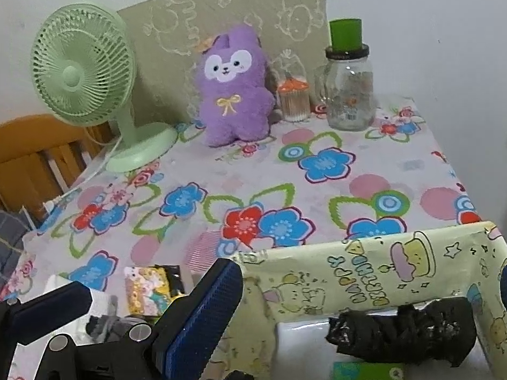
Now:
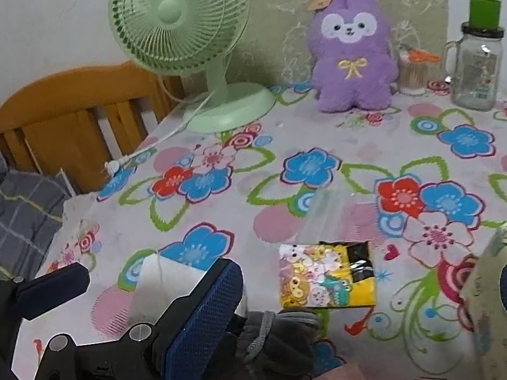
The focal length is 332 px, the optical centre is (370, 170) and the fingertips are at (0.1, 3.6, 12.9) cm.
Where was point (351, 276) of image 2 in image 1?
[169, 292]
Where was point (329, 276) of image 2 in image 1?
[156, 291]
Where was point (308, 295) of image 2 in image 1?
[144, 306]
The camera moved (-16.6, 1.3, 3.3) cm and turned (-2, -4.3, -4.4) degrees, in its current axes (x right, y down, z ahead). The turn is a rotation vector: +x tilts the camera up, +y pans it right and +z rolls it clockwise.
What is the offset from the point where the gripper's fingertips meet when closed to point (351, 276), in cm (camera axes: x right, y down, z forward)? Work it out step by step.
Match in image 1: (169, 292)
Lens distortion: too large to triangulate
Depth ≈ 24.2 cm
Right of the camera ≈ -1.5 cm
Down from the camera ≈ 8.0 cm
Offset = (right, down, depth) - fingertips = (-1.5, 8.0, 24.2) - (0.1, 3.6, 12.9) = (-1.6, 4.4, 11.3) cm
Between the fingers? no
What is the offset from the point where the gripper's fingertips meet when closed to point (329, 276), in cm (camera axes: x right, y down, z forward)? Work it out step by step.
Match in image 1: (156, 291)
Lens distortion: too large to triangulate
Depth ≈ 24.2 cm
Right of the camera ≈ -3.1 cm
Down from the camera ≈ 8.1 cm
Offset = (right, down, depth) - fingertips = (-3.1, 8.1, 24.2) - (0.1, 3.6, 12.9) = (-3.2, 4.5, 11.3) cm
Between the fingers? no
